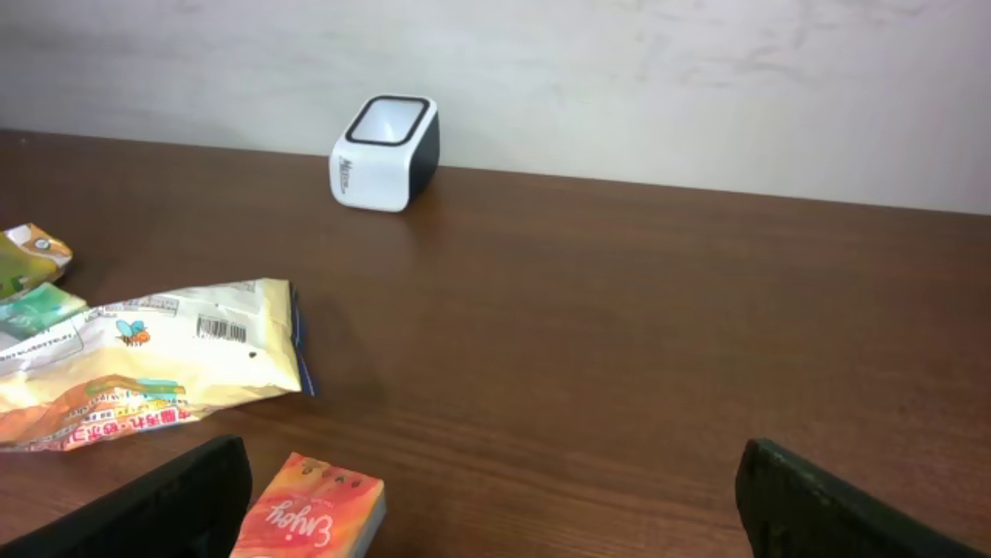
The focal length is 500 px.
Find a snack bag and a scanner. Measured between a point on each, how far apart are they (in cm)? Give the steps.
Snack bag: at (155, 372), depth ≈ 26.2 cm
Scanner: at (384, 154), depth ≈ 50.5 cm
Gap in the image plane ≈ 18.7 cm
Depth gap = 50.5 - 26.2 = 24.3 cm
Straight-line distance = √(gap in the image plane² + depth gap²) = √(18.7² + 24.3²) = 30.7 cm
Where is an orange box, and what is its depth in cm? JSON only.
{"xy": [312, 509], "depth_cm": 21.3}
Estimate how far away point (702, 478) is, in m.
0.266
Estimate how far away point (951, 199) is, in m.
0.524
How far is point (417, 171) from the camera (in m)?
0.533
